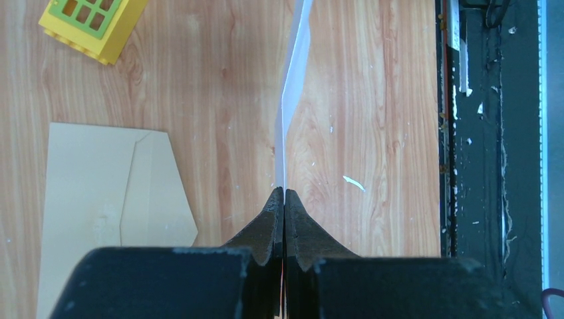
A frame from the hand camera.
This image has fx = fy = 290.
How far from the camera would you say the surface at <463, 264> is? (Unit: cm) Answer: 3.3 centimeters
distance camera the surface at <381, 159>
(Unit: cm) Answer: 35.1 centimeters
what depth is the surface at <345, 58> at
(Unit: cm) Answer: 34.4 centimeters
